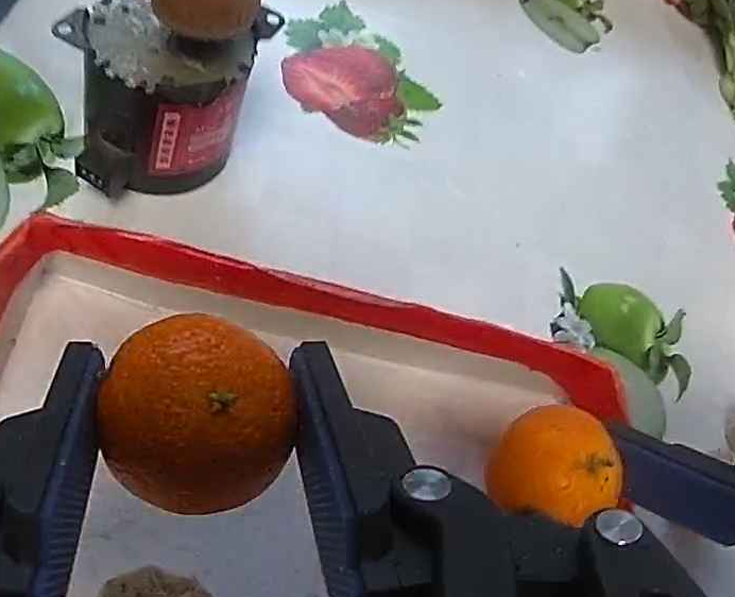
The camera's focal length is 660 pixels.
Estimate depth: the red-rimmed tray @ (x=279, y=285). About 19.2 centimetres.
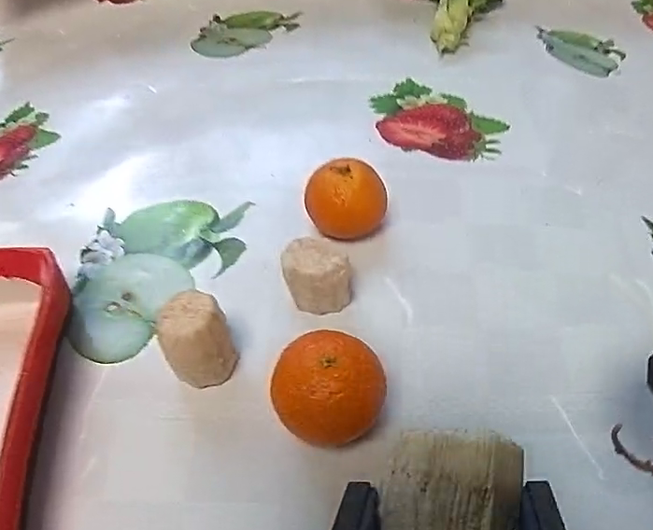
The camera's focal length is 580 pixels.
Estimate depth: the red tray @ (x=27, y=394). About 17.3 centimetres.
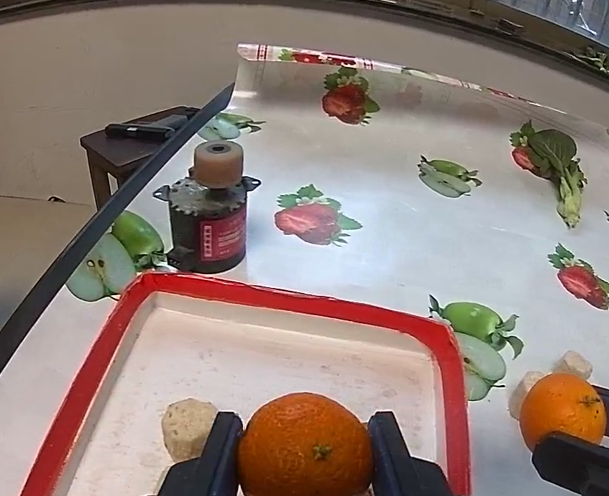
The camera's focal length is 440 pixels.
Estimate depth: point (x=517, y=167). About 55.3 centimetres.
